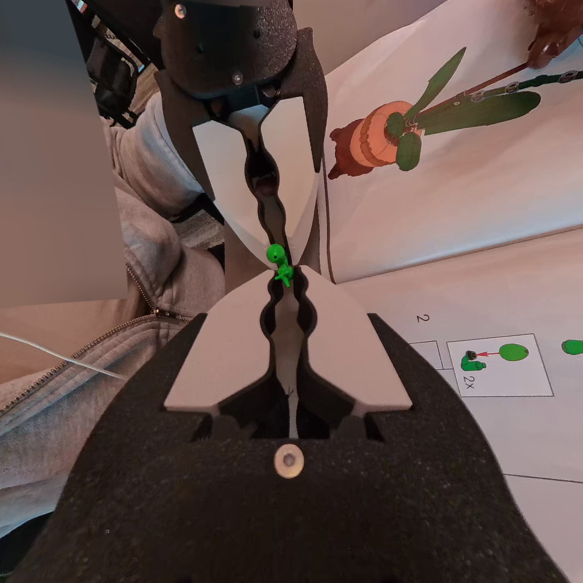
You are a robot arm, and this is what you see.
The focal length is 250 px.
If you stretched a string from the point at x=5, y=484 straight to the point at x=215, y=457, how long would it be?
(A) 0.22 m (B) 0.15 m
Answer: A
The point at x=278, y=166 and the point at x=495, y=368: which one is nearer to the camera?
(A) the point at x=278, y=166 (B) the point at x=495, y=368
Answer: B
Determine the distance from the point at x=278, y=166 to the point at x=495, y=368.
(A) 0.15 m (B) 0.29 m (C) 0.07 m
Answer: A
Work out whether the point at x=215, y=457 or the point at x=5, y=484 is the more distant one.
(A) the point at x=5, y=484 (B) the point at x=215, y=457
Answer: A
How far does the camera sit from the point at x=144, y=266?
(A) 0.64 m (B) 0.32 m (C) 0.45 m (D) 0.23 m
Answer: D
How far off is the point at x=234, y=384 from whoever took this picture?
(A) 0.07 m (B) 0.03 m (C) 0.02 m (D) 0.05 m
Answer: A
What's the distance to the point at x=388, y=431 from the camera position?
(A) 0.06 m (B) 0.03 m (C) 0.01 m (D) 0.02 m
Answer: A
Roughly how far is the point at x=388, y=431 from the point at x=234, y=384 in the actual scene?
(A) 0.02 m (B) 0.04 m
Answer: B
